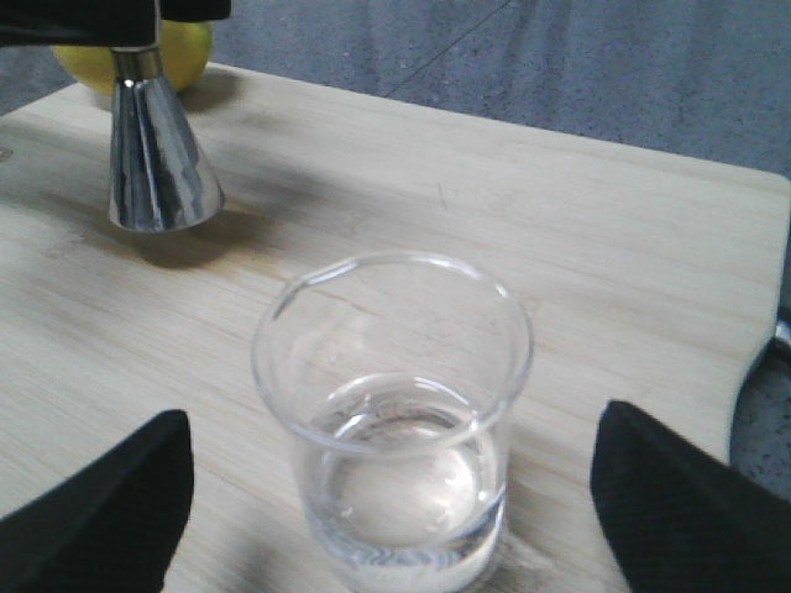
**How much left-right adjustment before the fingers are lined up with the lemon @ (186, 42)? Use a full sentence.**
Measured left/right from the fingertips, the lemon @ (186, 42) sits 0.105 meters to the left.

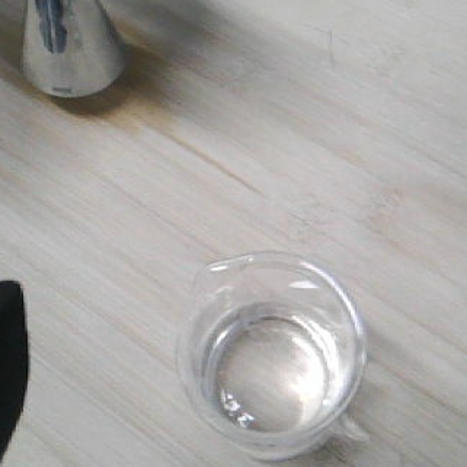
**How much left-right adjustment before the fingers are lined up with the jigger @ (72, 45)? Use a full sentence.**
Measured left/right from the fingertips, the jigger @ (72, 45) sits 0.072 meters to the left.

